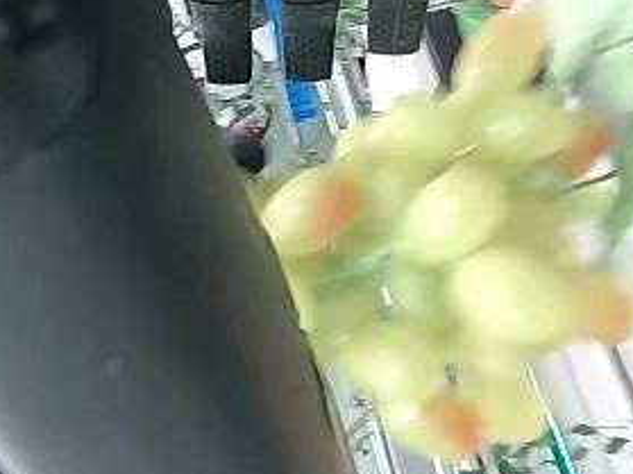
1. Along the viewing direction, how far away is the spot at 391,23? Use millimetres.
146
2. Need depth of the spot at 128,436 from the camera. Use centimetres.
6.5
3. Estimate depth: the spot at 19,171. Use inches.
2.0
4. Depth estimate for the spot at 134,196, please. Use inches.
2.3
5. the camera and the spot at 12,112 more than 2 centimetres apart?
Yes
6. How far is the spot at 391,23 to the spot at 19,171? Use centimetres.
11.1
